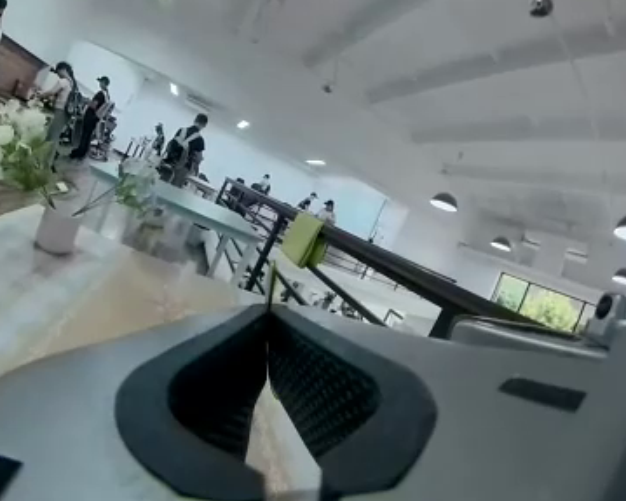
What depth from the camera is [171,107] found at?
452.3 cm

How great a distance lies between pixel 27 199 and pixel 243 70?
376.3 cm

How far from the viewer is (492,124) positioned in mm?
3838

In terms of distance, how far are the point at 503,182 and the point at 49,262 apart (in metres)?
6.800

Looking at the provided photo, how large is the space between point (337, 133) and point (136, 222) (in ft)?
12.501

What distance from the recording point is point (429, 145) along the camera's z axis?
5227 mm

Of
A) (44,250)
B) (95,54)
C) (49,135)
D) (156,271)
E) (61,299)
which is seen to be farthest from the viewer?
(95,54)

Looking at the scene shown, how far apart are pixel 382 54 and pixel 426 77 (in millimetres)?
767

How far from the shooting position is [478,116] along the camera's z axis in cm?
377.0

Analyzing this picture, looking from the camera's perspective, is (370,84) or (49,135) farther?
(370,84)

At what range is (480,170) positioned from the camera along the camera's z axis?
5316 mm

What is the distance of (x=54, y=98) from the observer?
205.8cm

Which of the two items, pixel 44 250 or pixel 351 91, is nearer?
pixel 44 250

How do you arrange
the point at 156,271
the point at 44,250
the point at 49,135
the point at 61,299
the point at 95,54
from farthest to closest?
the point at 95,54 → the point at 49,135 → the point at 156,271 → the point at 44,250 → the point at 61,299

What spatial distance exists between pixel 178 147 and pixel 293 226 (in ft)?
6.651

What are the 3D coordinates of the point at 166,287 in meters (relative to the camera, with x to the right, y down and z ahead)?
(-0.332, 0.099, 0.563)

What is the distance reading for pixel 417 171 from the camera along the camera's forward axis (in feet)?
18.620

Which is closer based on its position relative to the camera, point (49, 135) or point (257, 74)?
point (49, 135)

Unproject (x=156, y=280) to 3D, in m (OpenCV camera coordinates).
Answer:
(-0.359, 0.085, 0.559)

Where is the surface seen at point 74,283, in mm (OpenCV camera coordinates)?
(-412, 86, 362)

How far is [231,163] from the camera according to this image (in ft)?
16.315

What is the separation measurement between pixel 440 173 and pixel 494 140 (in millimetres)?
1960

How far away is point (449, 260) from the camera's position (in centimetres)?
651.9
